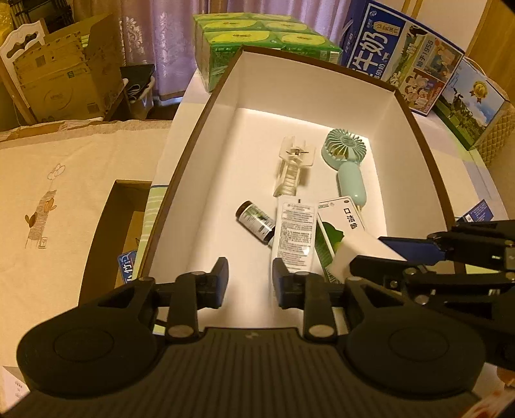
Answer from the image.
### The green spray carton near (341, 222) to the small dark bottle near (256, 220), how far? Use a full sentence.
The estimated distance from the small dark bottle to the green spray carton is 0.094 m.

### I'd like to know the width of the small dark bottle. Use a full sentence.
The small dark bottle is roughly 0.025 m across.

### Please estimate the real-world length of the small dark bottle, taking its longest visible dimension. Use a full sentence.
The physical length of the small dark bottle comes to roughly 0.047 m.

